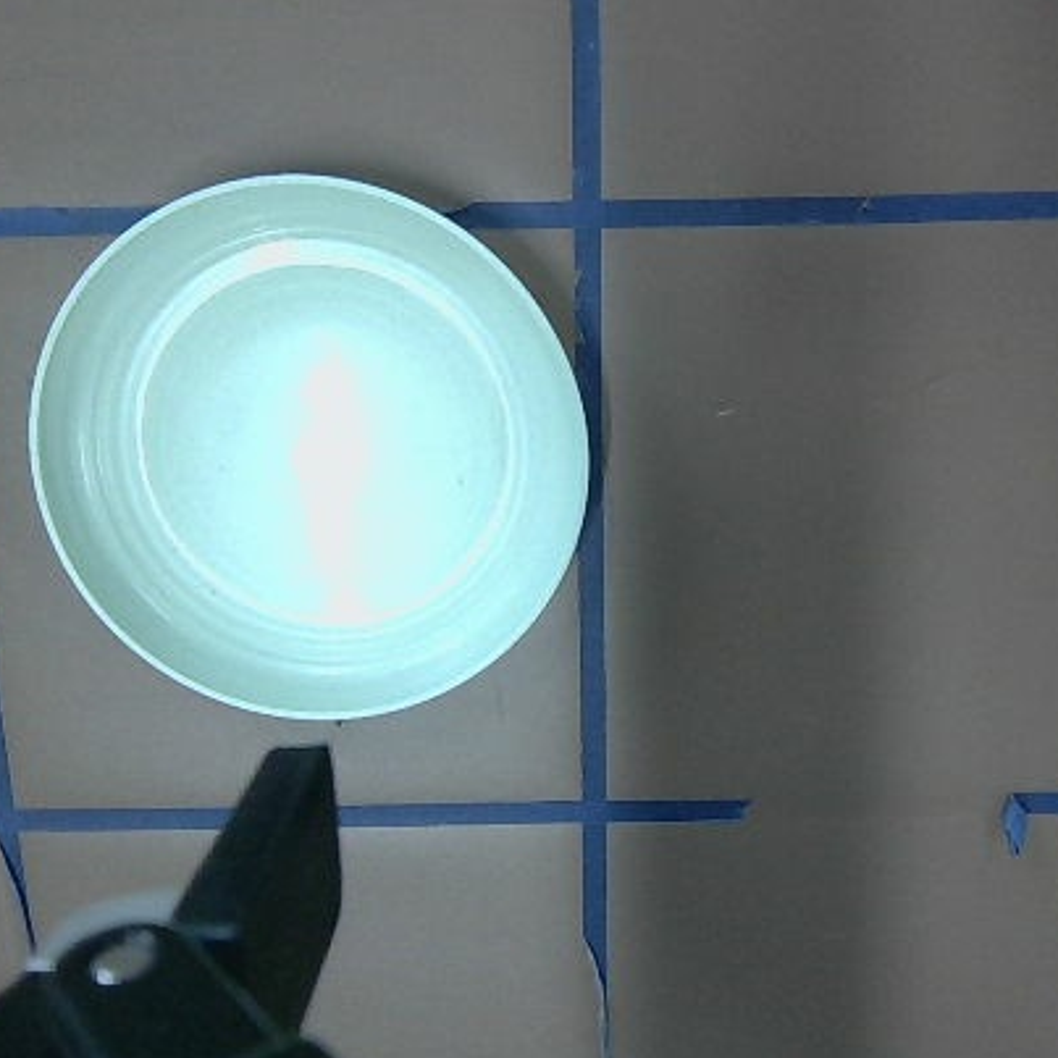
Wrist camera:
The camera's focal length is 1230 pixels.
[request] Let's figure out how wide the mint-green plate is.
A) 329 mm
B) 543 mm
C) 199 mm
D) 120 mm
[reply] C)
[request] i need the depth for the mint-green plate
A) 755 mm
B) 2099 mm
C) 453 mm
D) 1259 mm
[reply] C)
